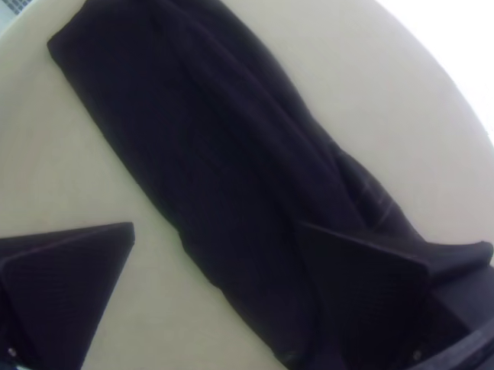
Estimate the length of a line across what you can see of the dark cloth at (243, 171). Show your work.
Actual span ≈ 16.1 cm
Edge pixels: (176, 228), (311, 115)
Span in pixels = √((311 − 176)² + (228 − 115)²) = 176 px
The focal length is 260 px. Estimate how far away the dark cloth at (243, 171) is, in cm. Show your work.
Depth = focal length × actual span ÷ span in pixels = 260 × 16.1 ÷ 176 = 23.8 cm
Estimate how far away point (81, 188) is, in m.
0.27
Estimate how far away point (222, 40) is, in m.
0.25
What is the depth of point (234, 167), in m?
0.24
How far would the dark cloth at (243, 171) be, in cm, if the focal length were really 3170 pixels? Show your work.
Depth = focal length × actual span ÷ span in pixels = 3170 × 16.1 ÷ 176 = 290.0 cm
